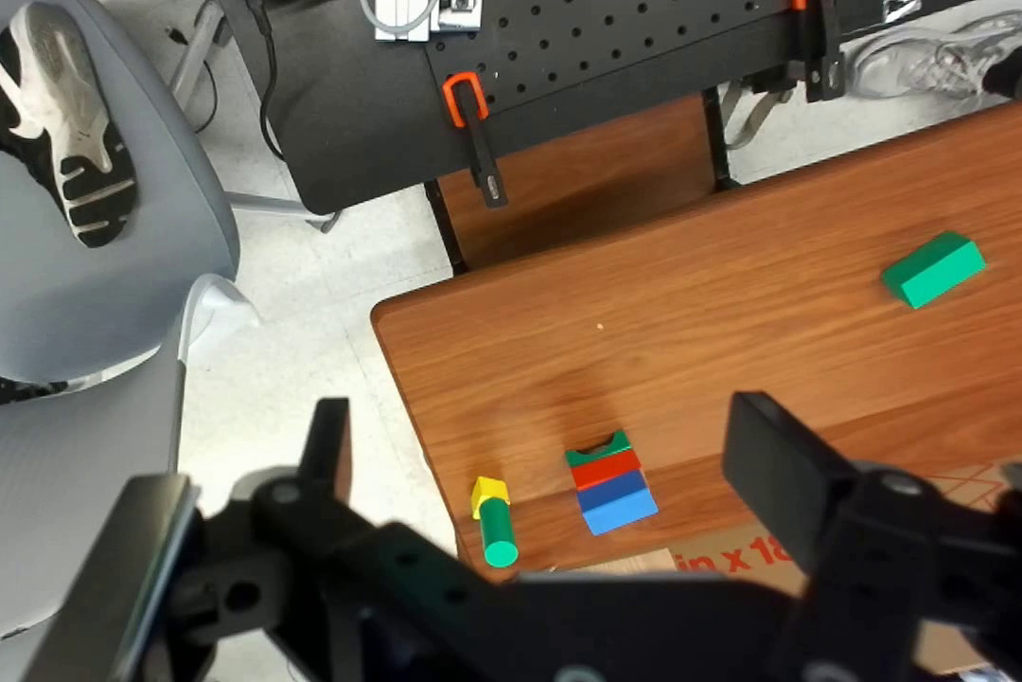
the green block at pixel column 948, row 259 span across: 4.2 cm
